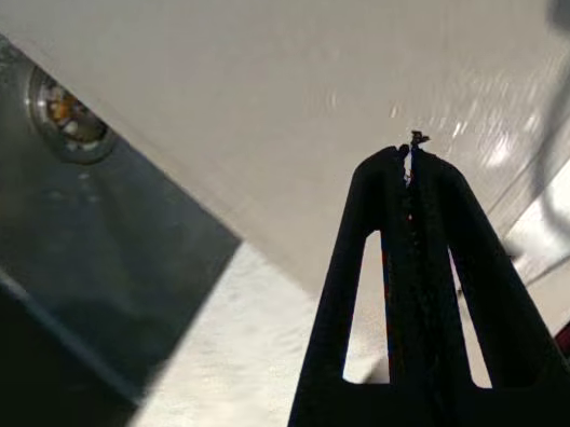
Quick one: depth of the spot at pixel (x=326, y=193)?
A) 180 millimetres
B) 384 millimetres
B
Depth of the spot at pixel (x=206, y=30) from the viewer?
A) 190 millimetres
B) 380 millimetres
B
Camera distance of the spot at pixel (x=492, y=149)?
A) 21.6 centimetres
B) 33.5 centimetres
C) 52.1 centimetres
B
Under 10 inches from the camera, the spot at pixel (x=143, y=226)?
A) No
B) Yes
A
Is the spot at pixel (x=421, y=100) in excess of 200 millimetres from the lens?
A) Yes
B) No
A
